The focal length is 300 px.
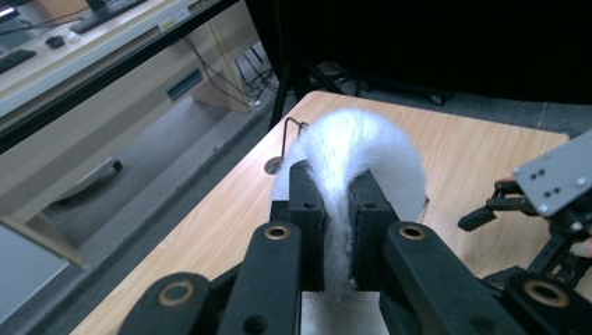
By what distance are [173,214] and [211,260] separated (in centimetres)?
106.1

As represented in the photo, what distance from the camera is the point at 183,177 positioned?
5.308 feet

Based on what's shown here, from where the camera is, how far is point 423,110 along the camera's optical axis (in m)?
0.61

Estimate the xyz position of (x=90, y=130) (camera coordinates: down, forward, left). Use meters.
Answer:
(-0.156, 1.259, 0.864)

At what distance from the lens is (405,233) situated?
0.07 metres

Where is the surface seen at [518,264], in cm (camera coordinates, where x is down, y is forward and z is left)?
(12.1, 37.6, -27.8)

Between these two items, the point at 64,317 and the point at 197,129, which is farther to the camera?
the point at 197,129

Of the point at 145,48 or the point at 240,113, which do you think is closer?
the point at 145,48

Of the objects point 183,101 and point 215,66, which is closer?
point 215,66

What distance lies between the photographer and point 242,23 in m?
1.72

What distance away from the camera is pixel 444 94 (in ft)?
4.92

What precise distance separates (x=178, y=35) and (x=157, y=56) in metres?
0.37

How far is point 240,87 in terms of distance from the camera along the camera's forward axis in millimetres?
1816

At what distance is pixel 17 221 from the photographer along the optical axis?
1.16m

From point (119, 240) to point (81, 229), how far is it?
0.30 metres

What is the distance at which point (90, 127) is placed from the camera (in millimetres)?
1255

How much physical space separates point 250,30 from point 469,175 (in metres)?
1.64
